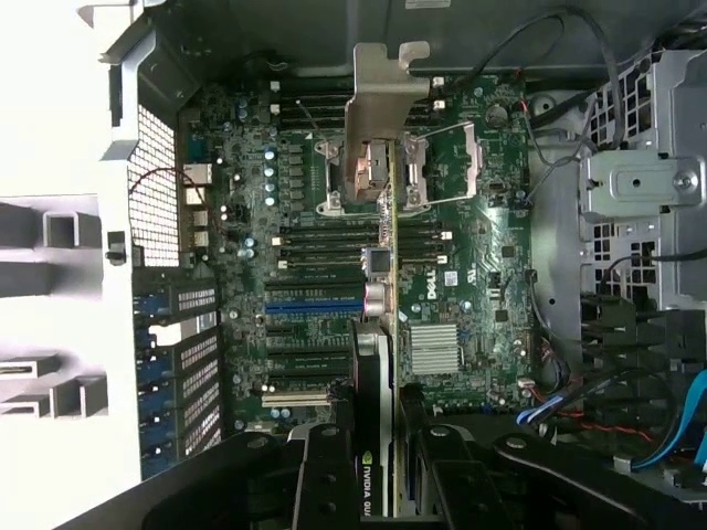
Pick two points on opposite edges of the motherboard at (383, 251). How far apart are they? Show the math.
Actual size ≈ 29.2 cm
Endpoints: (206, 261), (529, 243)
Apparent size = √((529 - 206)² + (261 - 243)²) = 324 px
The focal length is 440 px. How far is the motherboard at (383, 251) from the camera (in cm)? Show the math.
Distance = focal length · actual size / apparent size = 440 · 29.2 / 324 = 39.7 cm
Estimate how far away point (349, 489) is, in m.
0.08
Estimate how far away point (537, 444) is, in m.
0.10
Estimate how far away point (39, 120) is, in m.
0.41
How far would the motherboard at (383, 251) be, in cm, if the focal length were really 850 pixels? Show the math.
Distance = focal length · actual size / apparent size = 850 · 29.2 / 324 = 76.6 cm
